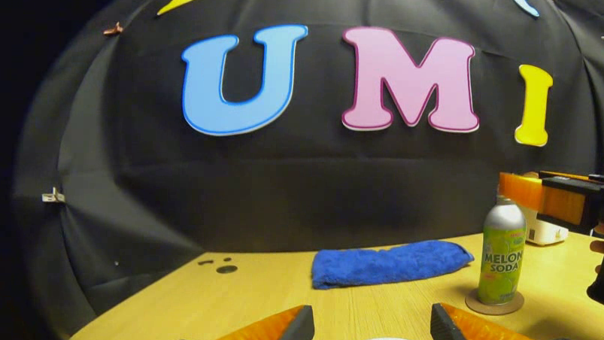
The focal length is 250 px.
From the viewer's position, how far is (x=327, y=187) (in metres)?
0.585

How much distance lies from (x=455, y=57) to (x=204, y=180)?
0.767m

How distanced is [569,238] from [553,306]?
45.3 centimetres

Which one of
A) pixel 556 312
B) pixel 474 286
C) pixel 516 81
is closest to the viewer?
pixel 556 312

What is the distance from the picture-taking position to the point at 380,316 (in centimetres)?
26.8

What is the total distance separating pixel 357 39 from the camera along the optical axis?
0.530 meters

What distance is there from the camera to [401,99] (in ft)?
1.736

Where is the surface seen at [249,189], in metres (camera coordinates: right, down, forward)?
(-0.136, 0.053, 0.606)

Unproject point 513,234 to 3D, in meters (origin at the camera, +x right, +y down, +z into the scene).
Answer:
(0.250, 0.082, 0.197)

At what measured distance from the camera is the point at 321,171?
0.580 meters

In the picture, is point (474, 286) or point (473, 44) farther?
point (473, 44)

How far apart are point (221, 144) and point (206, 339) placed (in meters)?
0.482

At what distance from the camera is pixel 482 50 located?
49.3cm

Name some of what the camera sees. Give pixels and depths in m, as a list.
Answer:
- blue towel [388, 262]: 0.419 m
- round coaster [494, 309]: 0.196 m
- table [192, 304]: 0.346 m

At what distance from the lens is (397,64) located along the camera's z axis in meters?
0.522

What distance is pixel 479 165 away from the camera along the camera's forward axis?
0.527 meters

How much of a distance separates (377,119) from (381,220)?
28.8 centimetres

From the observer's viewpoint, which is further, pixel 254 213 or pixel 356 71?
pixel 254 213
